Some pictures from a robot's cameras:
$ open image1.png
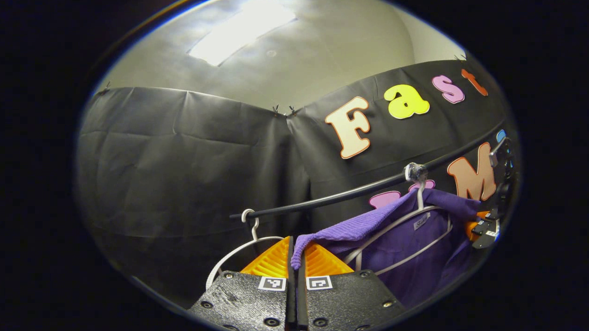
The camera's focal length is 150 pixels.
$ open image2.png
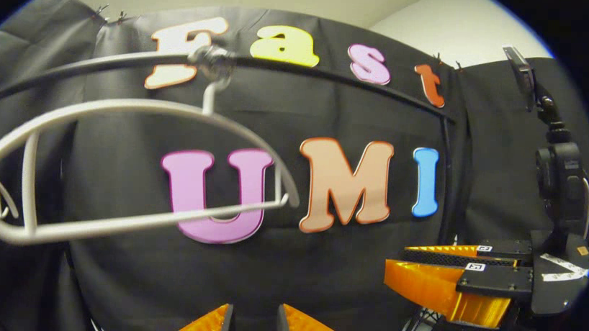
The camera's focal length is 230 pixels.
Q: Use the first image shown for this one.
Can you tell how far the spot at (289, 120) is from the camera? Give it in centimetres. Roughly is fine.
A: 103 centimetres
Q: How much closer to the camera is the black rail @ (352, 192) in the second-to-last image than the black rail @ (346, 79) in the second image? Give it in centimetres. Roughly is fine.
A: 4 centimetres
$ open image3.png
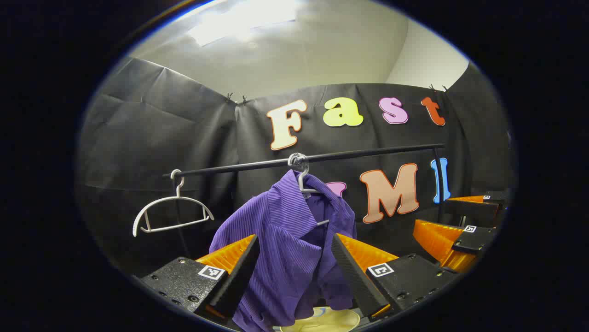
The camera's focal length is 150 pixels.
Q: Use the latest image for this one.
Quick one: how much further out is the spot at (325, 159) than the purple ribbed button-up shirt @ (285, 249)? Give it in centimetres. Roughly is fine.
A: 11 centimetres
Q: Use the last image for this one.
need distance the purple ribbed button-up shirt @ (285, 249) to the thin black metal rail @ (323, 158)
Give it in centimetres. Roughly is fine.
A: 23 centimetres
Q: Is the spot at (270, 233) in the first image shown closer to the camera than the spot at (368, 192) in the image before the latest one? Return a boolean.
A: True
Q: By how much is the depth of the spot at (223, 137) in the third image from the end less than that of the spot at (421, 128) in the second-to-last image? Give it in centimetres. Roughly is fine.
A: 22 centimetres
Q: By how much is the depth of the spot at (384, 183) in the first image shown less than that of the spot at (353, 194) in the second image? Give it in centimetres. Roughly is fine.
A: 45 centimetres
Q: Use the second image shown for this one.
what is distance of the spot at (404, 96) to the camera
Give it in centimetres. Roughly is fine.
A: 33 centimetres
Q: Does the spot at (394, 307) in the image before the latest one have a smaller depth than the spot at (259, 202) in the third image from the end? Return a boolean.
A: False
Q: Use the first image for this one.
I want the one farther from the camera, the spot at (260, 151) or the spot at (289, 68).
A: The spot at (289, 68)
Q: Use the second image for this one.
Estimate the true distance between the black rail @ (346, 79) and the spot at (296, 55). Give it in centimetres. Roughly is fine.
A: 51 centimetres
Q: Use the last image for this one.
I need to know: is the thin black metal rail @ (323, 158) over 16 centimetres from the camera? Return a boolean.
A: True
